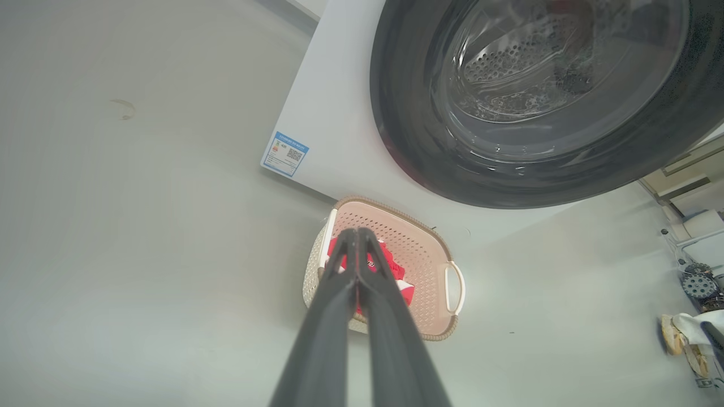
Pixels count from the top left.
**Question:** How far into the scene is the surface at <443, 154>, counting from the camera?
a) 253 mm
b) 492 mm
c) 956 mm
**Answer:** b

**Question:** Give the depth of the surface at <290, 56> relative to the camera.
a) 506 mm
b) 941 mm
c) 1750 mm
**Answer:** b

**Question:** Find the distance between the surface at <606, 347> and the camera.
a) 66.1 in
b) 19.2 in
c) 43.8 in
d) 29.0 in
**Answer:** c

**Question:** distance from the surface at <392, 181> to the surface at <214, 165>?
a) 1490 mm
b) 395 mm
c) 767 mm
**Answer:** b

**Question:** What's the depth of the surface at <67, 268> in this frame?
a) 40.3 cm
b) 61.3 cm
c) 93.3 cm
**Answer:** a

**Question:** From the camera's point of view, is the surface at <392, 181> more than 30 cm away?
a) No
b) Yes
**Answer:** b

